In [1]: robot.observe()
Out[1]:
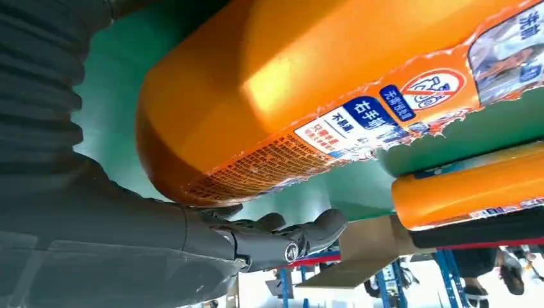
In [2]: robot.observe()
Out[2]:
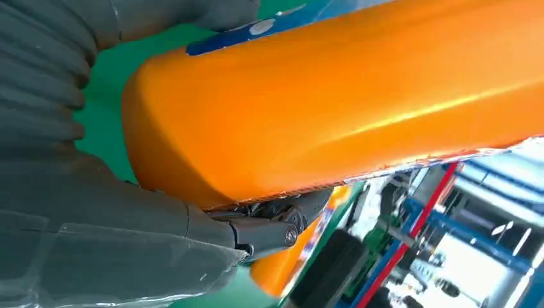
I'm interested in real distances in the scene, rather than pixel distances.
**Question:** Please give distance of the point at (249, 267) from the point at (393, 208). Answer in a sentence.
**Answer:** The estimated distance from the point at (393, 208) to the point at (249, 267) is 30.9 inches.

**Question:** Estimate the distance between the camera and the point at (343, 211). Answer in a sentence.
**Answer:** In this image, the depth of the point at (343, 211) is roughly 30.6 inches.

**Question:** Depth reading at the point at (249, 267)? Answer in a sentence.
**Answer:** The camera's distance to the point at (249, 267) comes out to 20.1 inches.

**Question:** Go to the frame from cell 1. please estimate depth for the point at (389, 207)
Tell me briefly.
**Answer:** The depth at the point at (389, 207) is 24.7 inches.

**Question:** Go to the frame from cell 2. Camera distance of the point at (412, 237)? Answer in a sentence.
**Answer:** The camera's distance to the point at (412, 237) comes out to 90.2 inches.

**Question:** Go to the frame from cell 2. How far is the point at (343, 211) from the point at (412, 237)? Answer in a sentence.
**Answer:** The distance from the point at (343, 211) to the point at (412, 237) is 73.6 inches.

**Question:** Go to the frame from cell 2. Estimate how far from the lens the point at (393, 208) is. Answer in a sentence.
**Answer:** Along the camera's viewing axis, the point at (393, 208) is 43.1 inches out.

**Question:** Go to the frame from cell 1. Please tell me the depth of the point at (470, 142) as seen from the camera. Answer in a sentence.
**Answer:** Relative to the camera, the point at (470, 142) sits at a depth of 11.9 inches.

